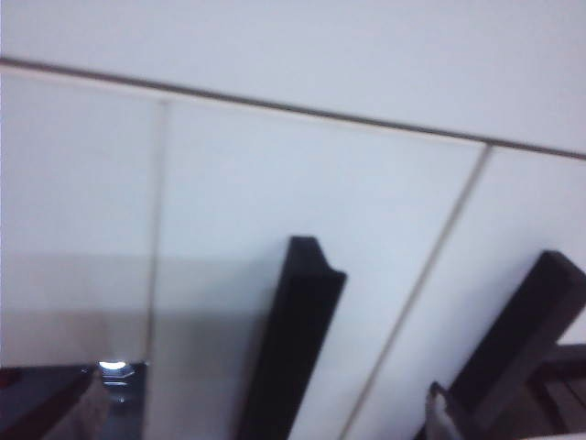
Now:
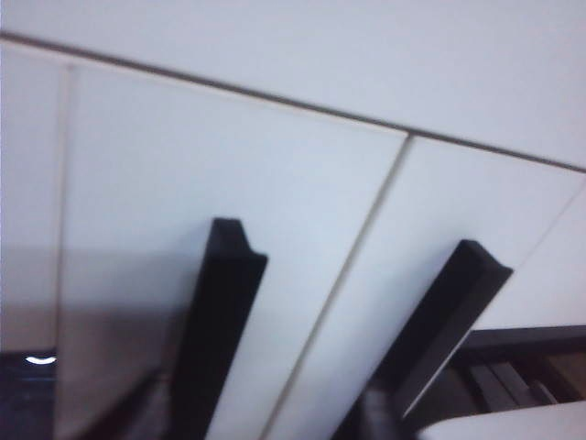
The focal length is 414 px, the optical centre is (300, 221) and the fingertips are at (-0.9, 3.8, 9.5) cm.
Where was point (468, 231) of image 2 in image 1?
[549, 241]
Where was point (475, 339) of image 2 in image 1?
[551, 352]
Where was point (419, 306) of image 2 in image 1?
[498, 320]
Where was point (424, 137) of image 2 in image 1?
[504, 146]
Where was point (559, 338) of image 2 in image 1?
out of view
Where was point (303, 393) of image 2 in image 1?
[378, 402]
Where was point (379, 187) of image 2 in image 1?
[455, 200]
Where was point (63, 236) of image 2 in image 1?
[157, 246]
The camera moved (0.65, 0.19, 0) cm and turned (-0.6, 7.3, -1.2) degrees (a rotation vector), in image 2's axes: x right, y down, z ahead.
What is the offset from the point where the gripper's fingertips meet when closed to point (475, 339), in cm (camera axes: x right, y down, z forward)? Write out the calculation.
Match in image 1: (551, 352)
Lens distortion: small
With the camera's turn undone = (551, 352) rotated by (0.6, -7.3, 1.2) degrees = (481, 343)
Parallax in x = 481 - 475 = 6 px, too small to triangulate
Depth by eye ≈ 17.1 cm
Right of the camera = (x - centre x) × depth / focal length = (475 - 300) × 17.1 / 414 = 7.2 cm
Down from the camera = (y - centre y) × depth / focal length = (339 - 221) × 17.1 / 414 = 4.9 cm
From the fingertips = (right, down, depth) - fingertips = (7.2, 4.9, 17.1) - (-0.9, 3.8, 9.5) = (8.1, 1.1, 7.6) cm
Between the fingers? no
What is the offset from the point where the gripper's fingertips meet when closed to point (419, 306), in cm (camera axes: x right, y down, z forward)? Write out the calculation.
Match in image 1: (498, 320)
Lens distortion: small, but the point shifts too little to triangulate reliably
Depth by eye ≈ 12.9 cm
Right of the camera = (x - centre x) × depth / focal length = (419 - 300) × 12.9 / 414 = 3.7 cm
Down from the camera = (y - centre y) × depth / focal length = (306 - 221) × 12.9 / 414 = 2.6 cm
From the fingertips = (right, down, depth) - fingertips = (3.7, 2.6, 12.9) - (-0.9, 3.8, 9.5) = (4.6, -1.2, 3.4) cm
Between the fingers? no
